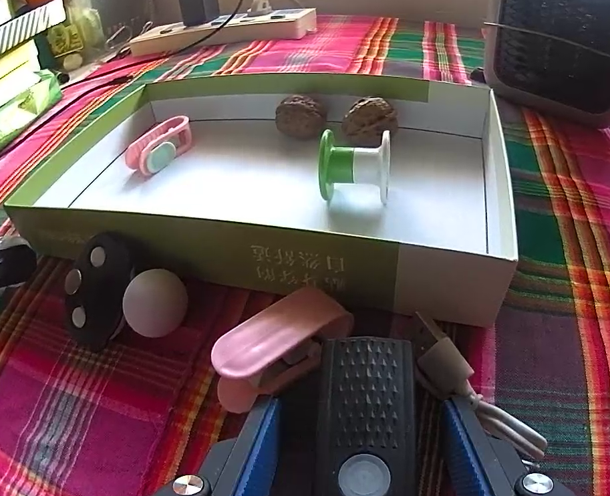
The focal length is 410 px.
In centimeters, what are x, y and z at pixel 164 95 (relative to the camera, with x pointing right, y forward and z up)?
(-10.4, 27.4, 11.2)

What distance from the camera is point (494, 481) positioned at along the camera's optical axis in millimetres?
67

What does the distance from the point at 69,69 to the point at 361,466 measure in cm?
71.5

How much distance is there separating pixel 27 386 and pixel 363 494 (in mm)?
145

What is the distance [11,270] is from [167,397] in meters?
0.112

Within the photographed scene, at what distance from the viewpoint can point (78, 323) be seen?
150 millimetres

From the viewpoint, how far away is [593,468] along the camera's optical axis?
0.299 feet

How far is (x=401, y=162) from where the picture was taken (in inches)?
8.42

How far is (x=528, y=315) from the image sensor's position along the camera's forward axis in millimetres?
137

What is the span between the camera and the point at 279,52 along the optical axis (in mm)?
381

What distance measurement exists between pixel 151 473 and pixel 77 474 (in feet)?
0.101

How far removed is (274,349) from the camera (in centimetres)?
11.5

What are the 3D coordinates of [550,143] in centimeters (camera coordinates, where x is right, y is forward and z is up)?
(15.5, 22.6, 7.3)

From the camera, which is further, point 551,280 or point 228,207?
point 228,207

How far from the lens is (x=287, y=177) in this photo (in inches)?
8.36

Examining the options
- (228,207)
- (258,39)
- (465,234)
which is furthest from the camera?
(258,39)

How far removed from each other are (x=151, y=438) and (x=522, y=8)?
0.320 m

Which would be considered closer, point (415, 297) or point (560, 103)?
point (415, 297)

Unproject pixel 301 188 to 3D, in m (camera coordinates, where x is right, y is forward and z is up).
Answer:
(-0.002, 0.204, 0.029)

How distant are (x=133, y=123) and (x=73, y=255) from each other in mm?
126

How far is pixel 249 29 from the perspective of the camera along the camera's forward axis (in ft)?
1.449

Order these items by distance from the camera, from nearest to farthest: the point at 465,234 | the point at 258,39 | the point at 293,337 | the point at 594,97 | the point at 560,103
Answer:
the point at 293,337, the point at 465,234, the point at 594,97, the point at 560,103, the point at 258,39
